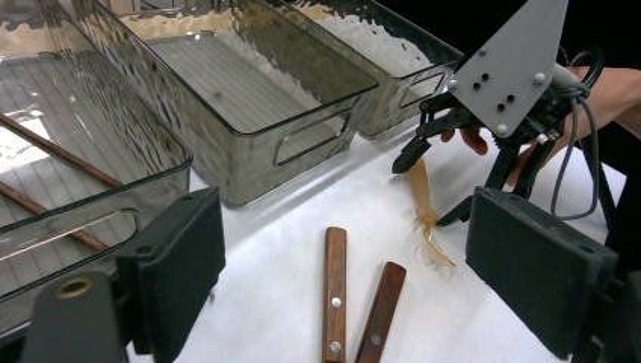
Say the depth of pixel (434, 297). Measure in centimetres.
Around 24.6 cm.
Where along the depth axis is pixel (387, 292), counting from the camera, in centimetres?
Pixel (387, 292) sits about 22.7 cm away.
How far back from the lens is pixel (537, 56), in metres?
Depth: 0.204 m.
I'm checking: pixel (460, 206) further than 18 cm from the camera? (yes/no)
yes
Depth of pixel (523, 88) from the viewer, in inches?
8.3 in or so.
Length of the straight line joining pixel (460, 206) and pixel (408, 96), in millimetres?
My estimate is 144 mm.
